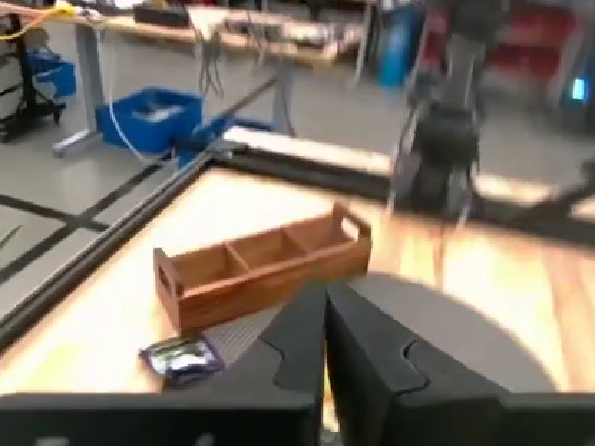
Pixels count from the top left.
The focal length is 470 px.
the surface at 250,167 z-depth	0.78 meters
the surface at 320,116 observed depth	3.52 meters
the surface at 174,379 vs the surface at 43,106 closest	The surface at 174,379
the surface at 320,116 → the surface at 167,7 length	1.59 meters
